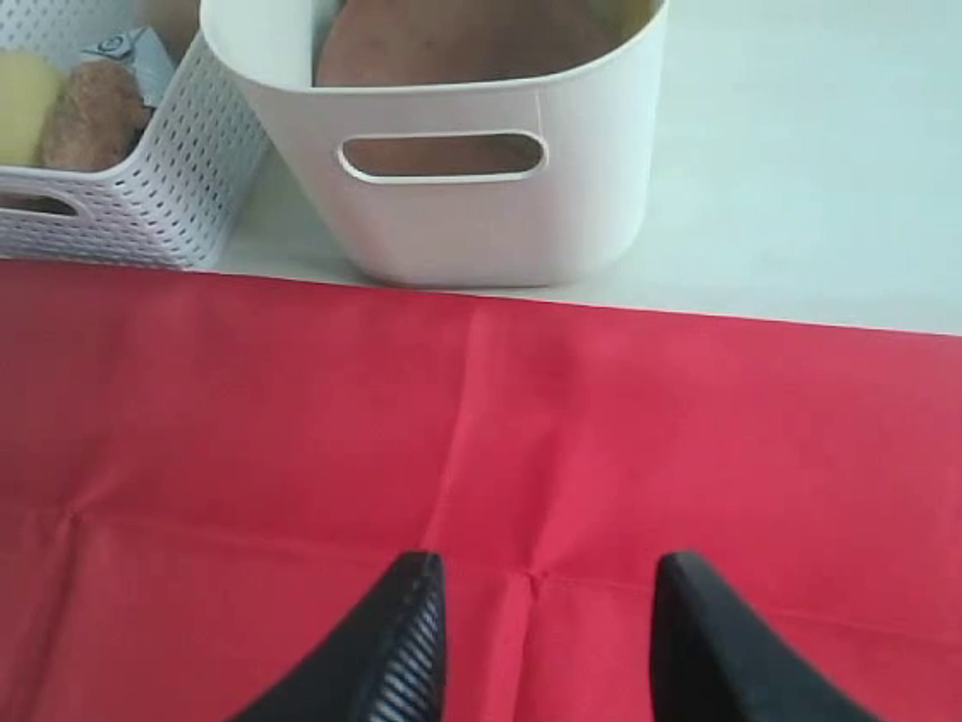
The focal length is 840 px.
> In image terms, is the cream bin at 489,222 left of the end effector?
Yes.
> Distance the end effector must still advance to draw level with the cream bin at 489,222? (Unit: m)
0.26 m.
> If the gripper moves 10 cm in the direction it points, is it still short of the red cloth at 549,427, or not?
Yes.
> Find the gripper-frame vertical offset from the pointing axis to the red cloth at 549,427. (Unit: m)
Down by 0.08 m.
